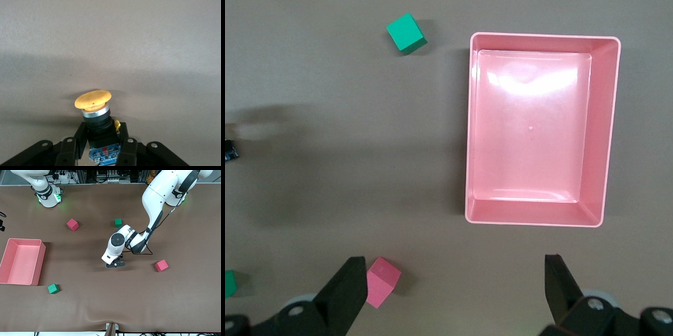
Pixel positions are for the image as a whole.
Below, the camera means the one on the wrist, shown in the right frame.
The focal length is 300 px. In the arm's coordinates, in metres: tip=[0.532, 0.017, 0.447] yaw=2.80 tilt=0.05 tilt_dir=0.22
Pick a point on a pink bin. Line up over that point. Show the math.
Pink bin: pixel (608, 116)
Going straight down, the gripper lands at: (478, 146)
Error right in the image ≈ 0.221 m
Error up in the image ≈ 0.062 m
Image right, in the arm's axes = (cos(yaw), sin(yaw)) = (cos(2.80), sin(2.80)) = (-0.942, 0.335)
Image up, in the arm's axes = (-sin(yaw), cos(yaw)) = (-0.335, -0.942)
Move = error right * image right + error up * image up = 0.221 * (-0.942, 0.335) + 0.062 * (-0.335, -0.942) = (-0.229, 0.016) m
Target = tip + move = (0.532, 0.017) + (-0.229, 0.016) = (0.303, 0.033) m
Length of the move = sqrt((-0.229)^2 + 0.016^2) = 0.230 m
Lined up before the move (within 0.02 m)? 0.230 >= 0.02, so no
